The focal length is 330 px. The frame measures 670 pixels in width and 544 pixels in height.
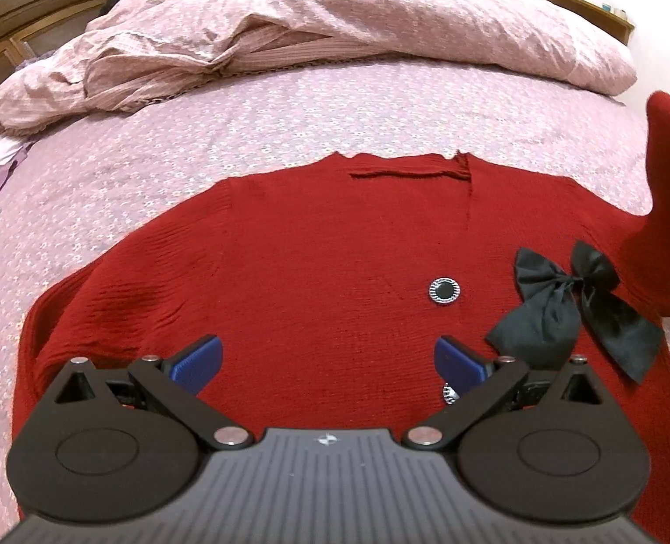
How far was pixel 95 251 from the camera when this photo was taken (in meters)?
0.265

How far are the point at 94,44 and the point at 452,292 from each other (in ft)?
3.090

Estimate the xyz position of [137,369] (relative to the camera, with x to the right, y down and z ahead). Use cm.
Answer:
(-5.8, 2.9, 8.1)

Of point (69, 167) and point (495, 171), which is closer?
point (495, 171)

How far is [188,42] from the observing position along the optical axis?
0.453 m

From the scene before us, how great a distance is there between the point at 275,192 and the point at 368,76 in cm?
34.7

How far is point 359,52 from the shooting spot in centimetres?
52.0

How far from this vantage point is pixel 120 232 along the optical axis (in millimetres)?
280

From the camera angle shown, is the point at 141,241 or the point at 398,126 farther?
the point at 398,126

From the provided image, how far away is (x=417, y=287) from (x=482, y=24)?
600 mm

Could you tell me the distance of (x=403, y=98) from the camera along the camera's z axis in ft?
1.426

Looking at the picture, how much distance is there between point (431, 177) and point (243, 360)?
24.0cm

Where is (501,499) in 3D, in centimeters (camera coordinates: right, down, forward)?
(2.8, 3.9, 4.0)

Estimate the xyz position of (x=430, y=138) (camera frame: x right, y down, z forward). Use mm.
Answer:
(119, -165, 370)

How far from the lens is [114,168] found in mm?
361

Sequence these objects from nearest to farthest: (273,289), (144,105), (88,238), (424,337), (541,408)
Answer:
(541,408)
(424,337)
(273,289)
(88,238)
(144,105)

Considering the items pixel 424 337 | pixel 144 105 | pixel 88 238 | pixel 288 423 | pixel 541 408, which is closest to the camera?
pixel 541 408

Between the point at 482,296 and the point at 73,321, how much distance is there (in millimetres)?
284

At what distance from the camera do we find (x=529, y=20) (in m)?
0.474

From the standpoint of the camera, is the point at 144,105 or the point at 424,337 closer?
the point at 424,337

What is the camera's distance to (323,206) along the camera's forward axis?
27.9cm

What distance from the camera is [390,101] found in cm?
42.9

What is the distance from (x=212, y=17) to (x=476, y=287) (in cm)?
66.0
